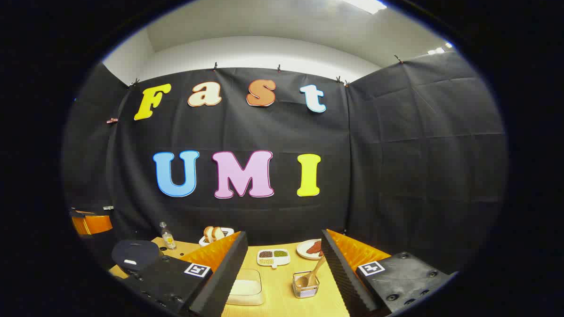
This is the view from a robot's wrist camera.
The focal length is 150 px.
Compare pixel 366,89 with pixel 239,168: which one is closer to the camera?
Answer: Pixel 239,168
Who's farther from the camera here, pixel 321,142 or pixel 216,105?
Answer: Pixel 321,142
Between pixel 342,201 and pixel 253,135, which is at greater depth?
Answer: Pixel 342,201
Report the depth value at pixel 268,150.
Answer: 94.8 cm
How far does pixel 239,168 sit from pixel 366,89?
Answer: 123.2 cm
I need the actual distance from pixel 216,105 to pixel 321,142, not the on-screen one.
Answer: 78.8 cm
